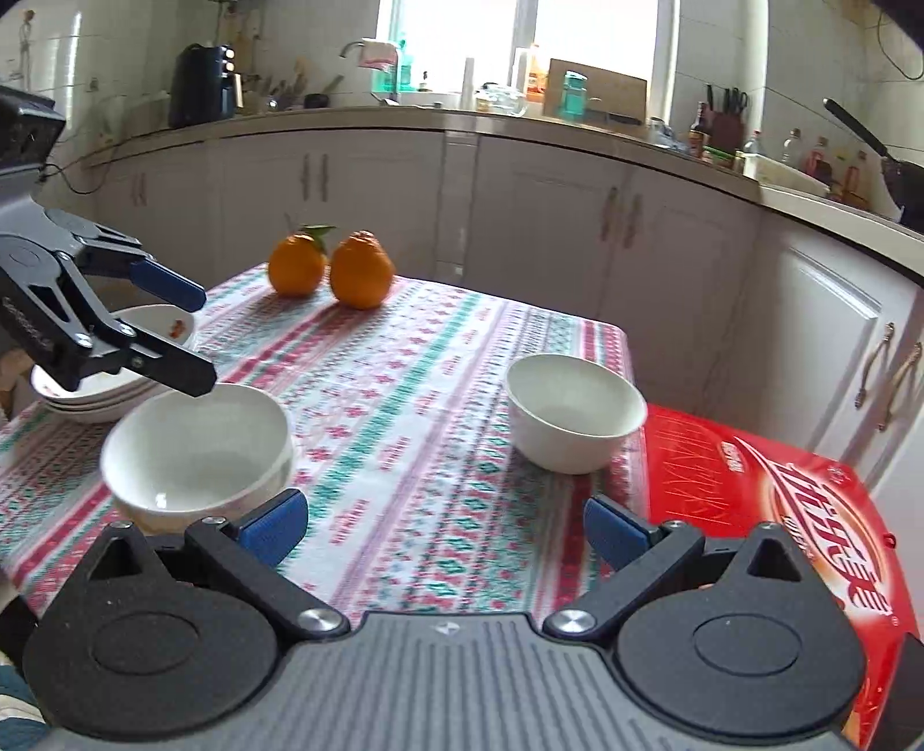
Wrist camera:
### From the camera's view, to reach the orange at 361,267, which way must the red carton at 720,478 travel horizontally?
left

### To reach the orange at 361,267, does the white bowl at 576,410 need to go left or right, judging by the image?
left

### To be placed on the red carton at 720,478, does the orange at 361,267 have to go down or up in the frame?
down

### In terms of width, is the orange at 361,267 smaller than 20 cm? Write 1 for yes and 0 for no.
1

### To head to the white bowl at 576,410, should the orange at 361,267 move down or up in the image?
down

